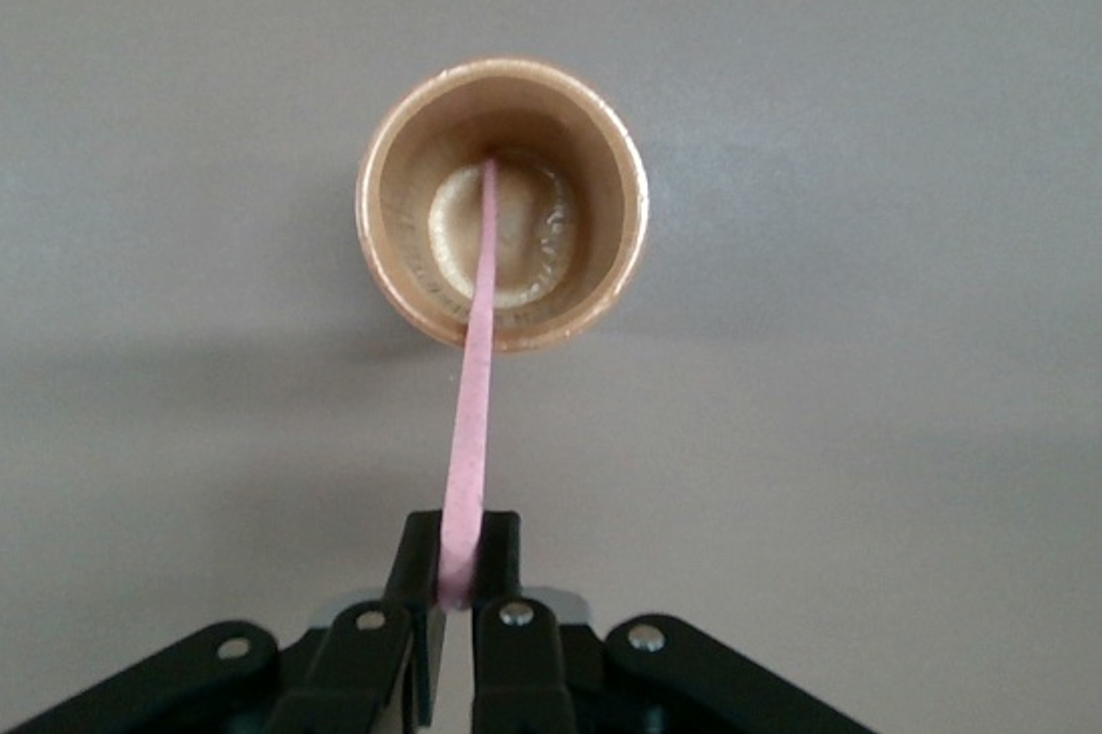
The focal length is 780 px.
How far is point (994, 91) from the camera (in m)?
0.34
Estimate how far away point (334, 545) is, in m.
0.34
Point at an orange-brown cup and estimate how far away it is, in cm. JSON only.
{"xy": [533, 109], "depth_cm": 24.3}
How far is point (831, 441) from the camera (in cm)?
33.9
